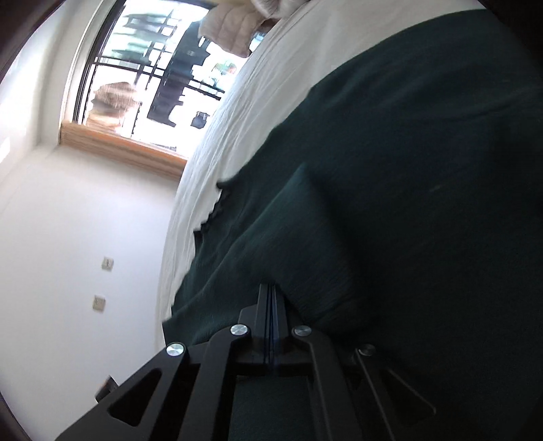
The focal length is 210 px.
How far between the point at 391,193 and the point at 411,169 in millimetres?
14

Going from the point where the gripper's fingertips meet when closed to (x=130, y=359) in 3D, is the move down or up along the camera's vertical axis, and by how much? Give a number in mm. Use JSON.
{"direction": "down", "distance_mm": 750}

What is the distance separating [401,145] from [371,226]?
39 millimetres

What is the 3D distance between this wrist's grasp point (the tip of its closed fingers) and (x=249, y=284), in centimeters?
1.9

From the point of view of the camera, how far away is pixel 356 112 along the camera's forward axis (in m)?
0.097

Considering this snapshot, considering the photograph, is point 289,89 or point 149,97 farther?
point 149,97

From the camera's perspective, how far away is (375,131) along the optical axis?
84 mm

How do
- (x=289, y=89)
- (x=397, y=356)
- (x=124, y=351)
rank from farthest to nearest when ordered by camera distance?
(x=124, y=351) → (x=289, y=89) → (x=397, y=356)

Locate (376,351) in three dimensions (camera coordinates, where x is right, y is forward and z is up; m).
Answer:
(0.040, 0.062, -0.044)

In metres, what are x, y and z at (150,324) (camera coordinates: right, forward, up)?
(-0.836, 1.165, -0.614)

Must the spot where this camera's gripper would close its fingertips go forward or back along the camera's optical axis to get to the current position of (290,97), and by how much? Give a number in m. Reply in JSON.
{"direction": "forward", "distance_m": 0.083}

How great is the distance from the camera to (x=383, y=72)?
0.270 ft

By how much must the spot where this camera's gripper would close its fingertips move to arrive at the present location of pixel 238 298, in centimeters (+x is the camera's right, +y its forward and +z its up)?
(-2.5, 1.9, -1.0)

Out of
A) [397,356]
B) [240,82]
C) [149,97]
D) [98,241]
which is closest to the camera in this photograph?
[397,356]

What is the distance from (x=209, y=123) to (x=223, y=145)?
832 millimetres

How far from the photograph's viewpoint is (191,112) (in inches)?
115.56

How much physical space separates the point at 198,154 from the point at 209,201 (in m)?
0.663

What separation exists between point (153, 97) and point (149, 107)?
0.209m

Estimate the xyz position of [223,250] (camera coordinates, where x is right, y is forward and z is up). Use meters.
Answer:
(-0.051, 0.214, -0.016)

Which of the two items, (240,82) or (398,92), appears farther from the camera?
(240,82)

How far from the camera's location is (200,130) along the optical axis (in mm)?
3202

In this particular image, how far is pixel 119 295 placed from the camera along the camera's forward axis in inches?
44.82

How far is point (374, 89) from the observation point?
8.6 centimetres

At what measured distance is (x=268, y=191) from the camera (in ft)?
0.556

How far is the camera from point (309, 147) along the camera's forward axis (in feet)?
0.434

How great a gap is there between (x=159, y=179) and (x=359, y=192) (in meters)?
2.534

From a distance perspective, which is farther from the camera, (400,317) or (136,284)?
(136,284)
